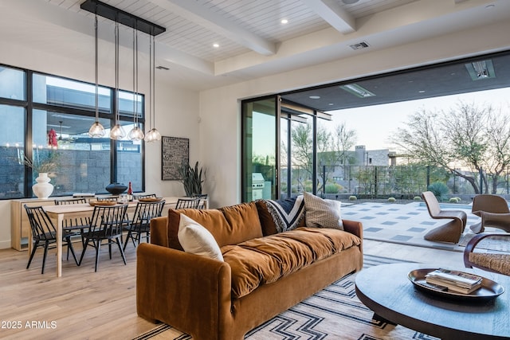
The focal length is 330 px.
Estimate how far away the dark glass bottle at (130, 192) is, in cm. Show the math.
Opposite edges: (129, 181), (131, 201)
Real size ≈ 29.3 cm
Apparent size = sqrt((131 - 129)^2 + (201 - 181)^2) = 20 px
Distance = focal length * real size / apparent size = 330 * 29.3 / 20 = 483.4 cm
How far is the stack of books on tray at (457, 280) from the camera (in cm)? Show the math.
Opposite edges: (426, 274), (479, 287)
Real size ≈ 34.1 cm
Apparent size = sqrt((479 - 426)^2 + (287 - 274)^2) = 55 px
Distance = focal length * real size / apparent size = 330 * 34.1 / 55 = 204.6 cm
